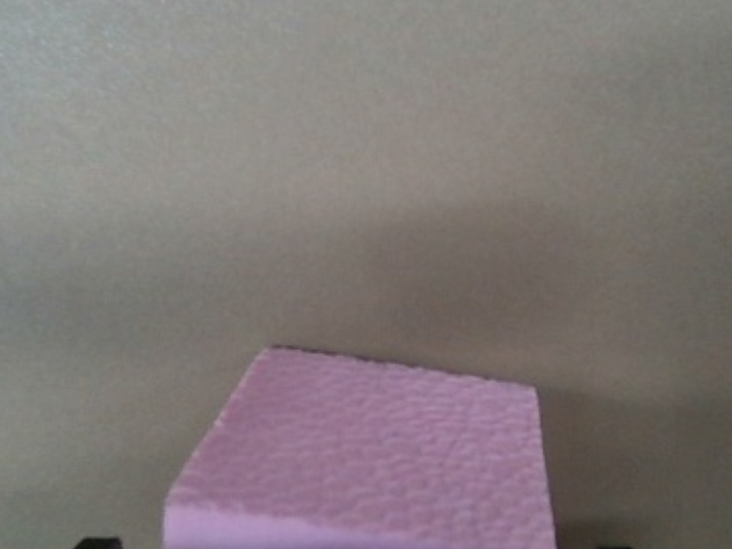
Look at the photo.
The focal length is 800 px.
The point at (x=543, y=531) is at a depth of 4.6 in.
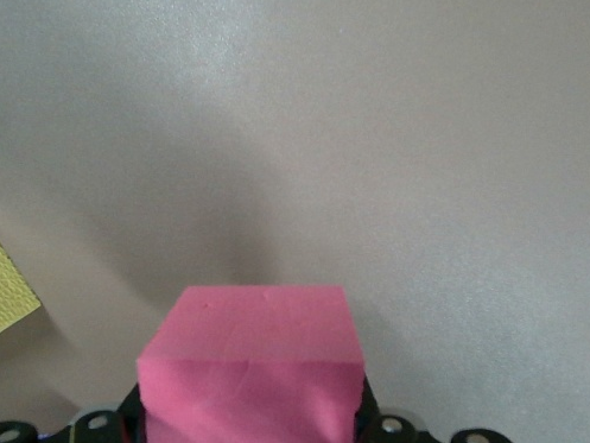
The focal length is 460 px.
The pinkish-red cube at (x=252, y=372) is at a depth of 4.5 in.
